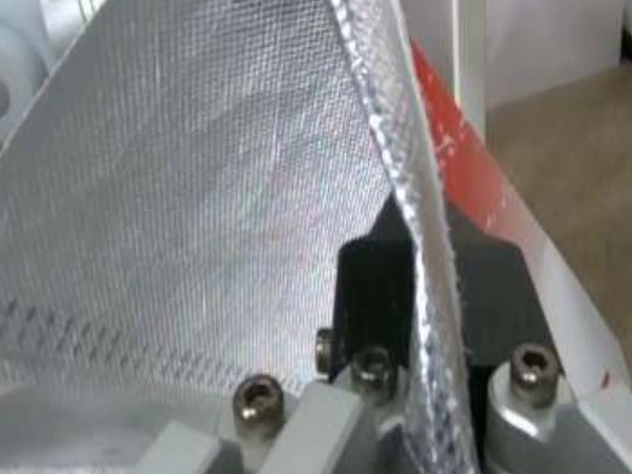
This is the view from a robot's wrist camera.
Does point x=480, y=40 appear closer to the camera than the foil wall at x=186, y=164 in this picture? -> No
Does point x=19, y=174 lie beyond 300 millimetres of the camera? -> No
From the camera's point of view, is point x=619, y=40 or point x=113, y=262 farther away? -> point x=619, y=40
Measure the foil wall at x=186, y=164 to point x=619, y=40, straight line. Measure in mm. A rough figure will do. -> 1583
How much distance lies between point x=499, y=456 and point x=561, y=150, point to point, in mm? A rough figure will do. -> 1377
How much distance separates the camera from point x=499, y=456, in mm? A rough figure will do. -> 92
